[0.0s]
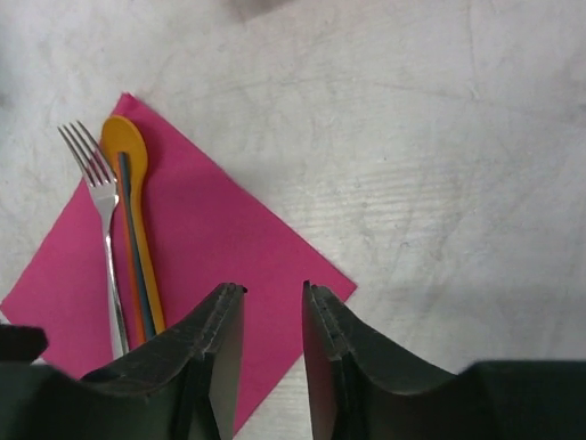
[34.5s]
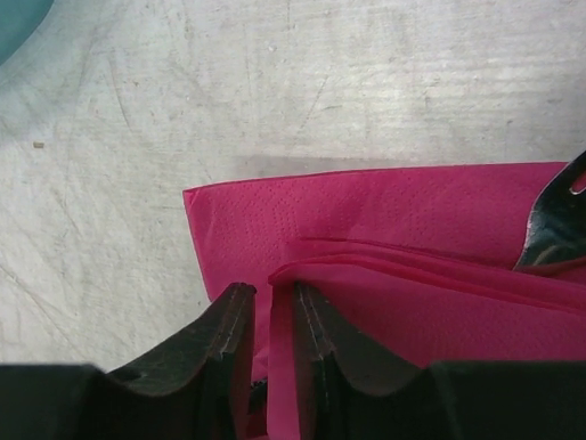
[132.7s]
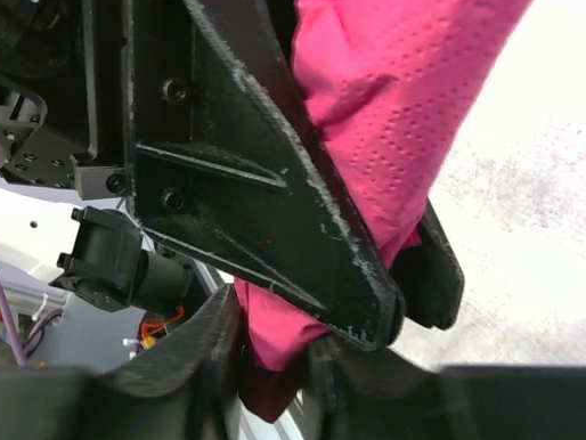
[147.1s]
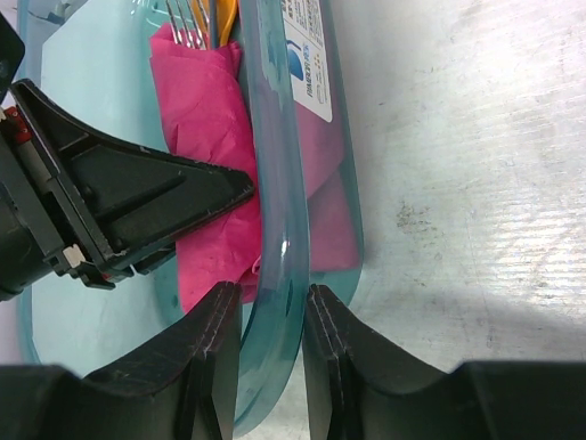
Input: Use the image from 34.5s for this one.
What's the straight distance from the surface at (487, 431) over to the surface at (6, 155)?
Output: 31.7 centimetres
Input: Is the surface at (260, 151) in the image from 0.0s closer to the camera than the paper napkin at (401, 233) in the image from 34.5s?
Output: no
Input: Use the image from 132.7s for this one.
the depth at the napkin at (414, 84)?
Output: 6.7 centimetres
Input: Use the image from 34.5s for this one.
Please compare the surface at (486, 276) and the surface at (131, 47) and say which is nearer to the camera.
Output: the surface at (486, 276)
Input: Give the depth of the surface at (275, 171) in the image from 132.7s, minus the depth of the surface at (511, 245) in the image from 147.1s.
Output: -7.6 centimetres
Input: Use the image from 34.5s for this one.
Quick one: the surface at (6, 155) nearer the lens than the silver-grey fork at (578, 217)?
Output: no
